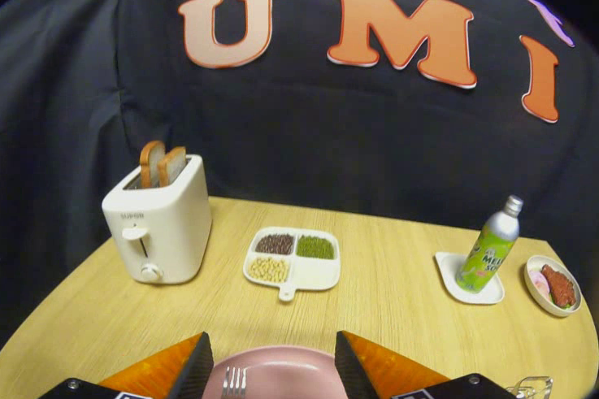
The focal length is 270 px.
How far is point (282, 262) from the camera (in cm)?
43.9
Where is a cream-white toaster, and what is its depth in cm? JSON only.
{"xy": [158, 232], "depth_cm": 32.3}
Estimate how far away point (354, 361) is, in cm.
11.1
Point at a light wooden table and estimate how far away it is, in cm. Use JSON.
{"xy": [389, 309], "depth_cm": 35.8}
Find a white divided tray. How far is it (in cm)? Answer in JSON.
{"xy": [293, 260], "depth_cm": 44.6}
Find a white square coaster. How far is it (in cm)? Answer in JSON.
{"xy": [452, 271], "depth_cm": 41.3}
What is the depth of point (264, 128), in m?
0.64
